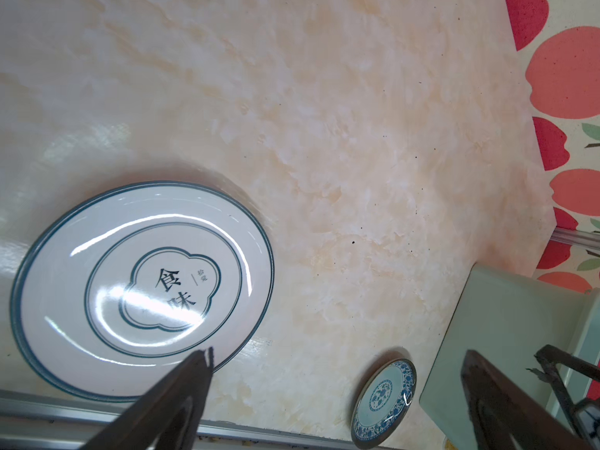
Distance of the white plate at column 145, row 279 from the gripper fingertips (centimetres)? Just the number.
20.7
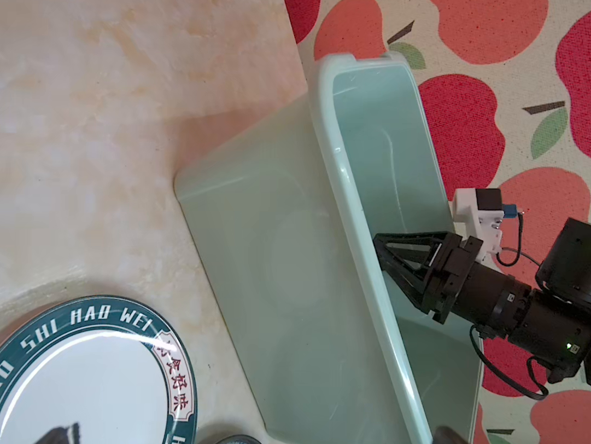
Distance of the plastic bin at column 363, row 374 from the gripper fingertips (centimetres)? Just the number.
22.4
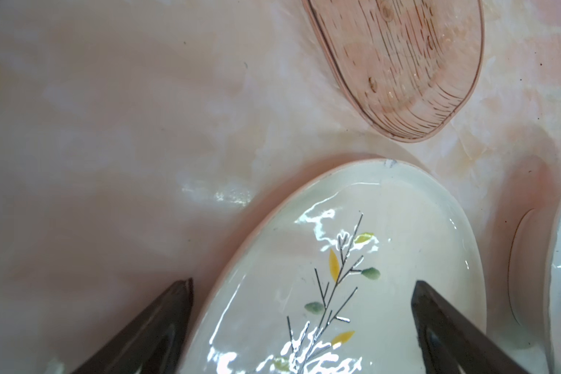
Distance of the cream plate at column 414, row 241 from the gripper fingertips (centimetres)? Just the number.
9.7
